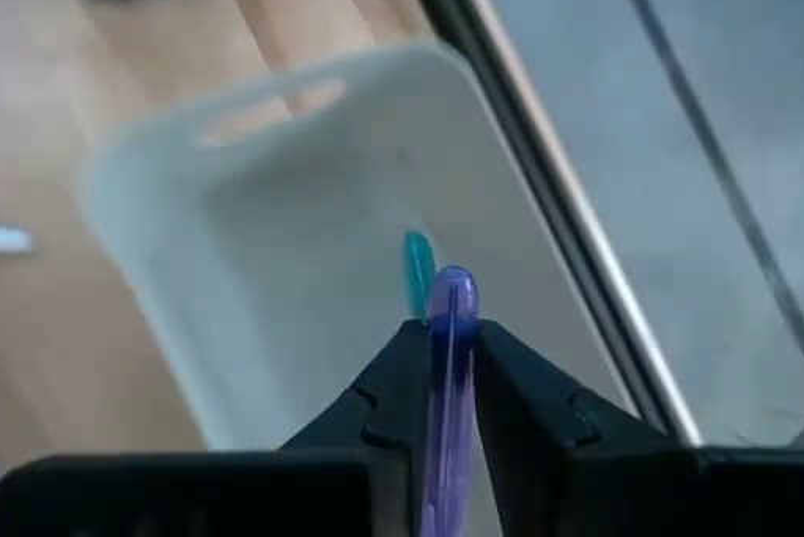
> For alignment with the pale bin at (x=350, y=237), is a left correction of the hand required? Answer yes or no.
yes
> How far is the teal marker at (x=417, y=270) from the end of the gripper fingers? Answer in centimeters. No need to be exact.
14
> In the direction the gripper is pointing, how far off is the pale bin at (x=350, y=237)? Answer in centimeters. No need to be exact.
13
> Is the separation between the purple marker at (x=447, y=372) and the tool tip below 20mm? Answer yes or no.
yes
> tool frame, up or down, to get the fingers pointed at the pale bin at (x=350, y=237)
down
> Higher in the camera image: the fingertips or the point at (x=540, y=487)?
the fingertips
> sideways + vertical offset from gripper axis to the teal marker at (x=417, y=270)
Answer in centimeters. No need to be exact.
1 to the left, 4 down
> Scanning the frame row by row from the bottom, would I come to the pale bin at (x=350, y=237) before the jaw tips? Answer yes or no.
no
